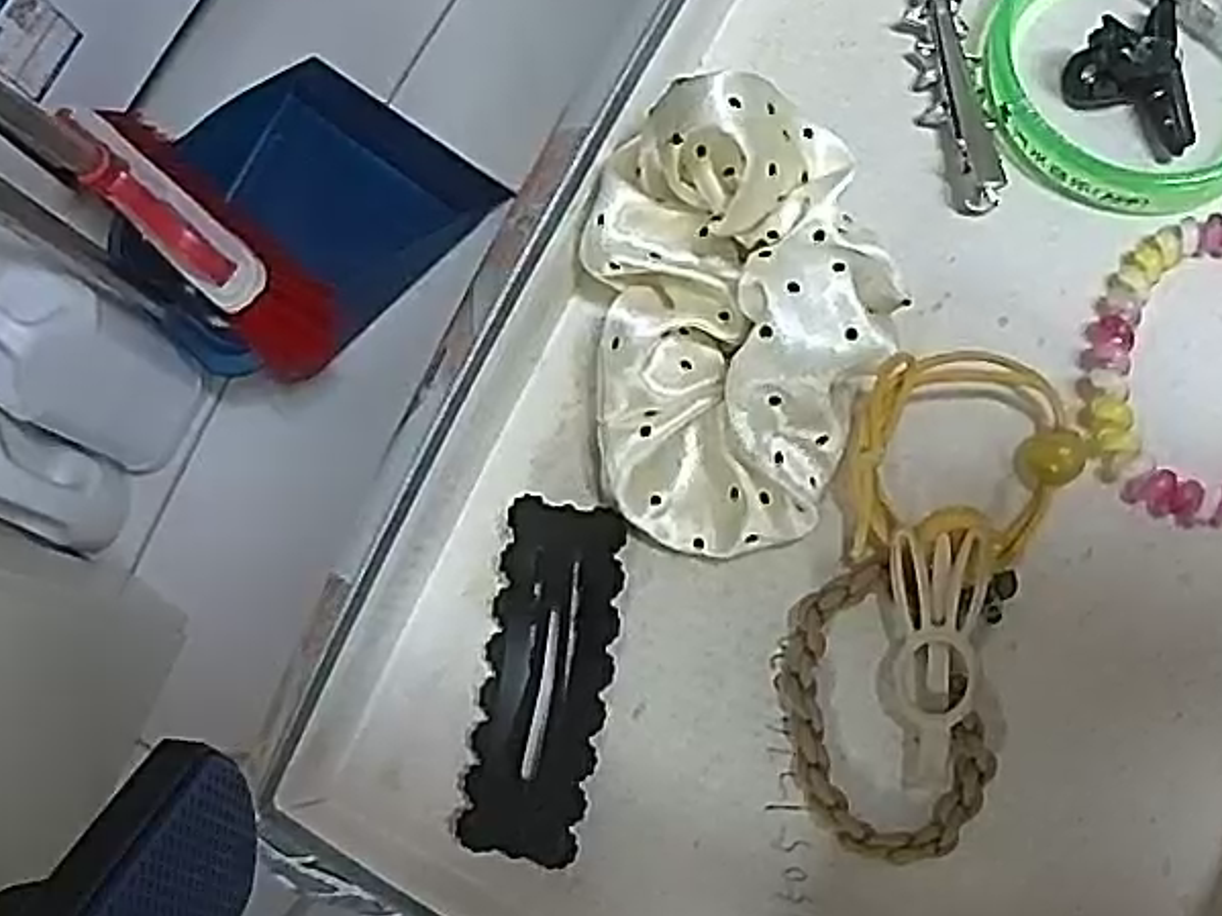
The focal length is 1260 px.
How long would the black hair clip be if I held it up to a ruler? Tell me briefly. Best guess, 3.1 inches.
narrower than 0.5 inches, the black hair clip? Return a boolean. false
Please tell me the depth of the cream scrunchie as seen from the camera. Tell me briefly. About 10.5 inches from the camera.
